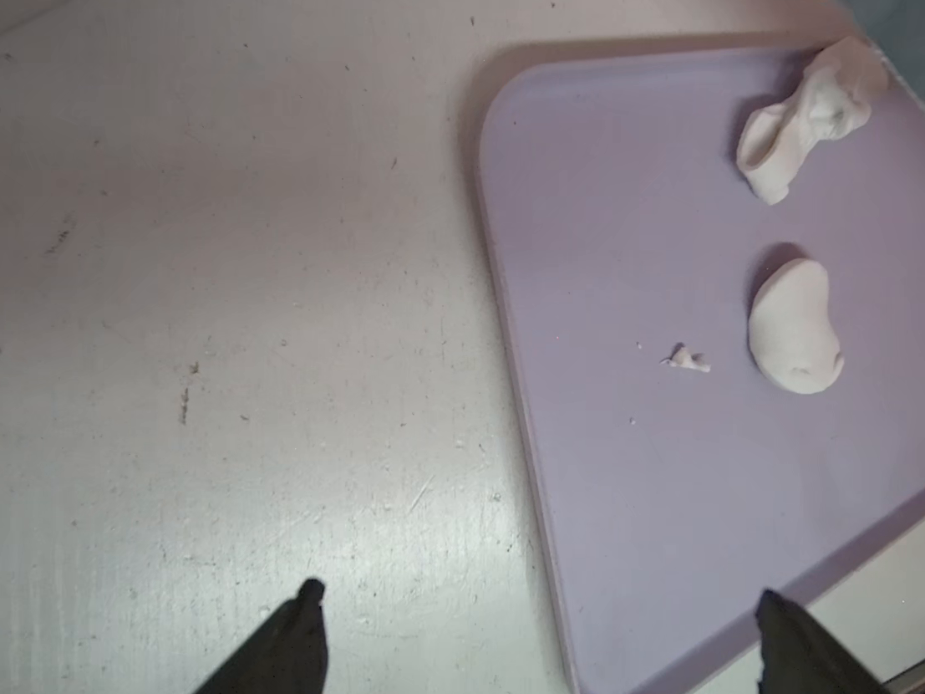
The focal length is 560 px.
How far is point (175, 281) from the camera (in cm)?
16.7
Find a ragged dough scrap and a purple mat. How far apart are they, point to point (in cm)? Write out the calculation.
Ragged dough scrap: pixel (801, 120), depth ≈ 26.6 cm
Purple mat: pixel (684, 517), depth ≈ 26.8 cm
Difference in the image plane ≈ 18.5 cm
Depth difference = 26.8 − 26.6 = 0.2 cm
Distance = √(difference in the image plane² + depth difference²) = √(18.5² + 0.2²) = 18.5 cm
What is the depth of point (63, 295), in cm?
15.5
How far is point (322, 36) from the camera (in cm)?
18.1
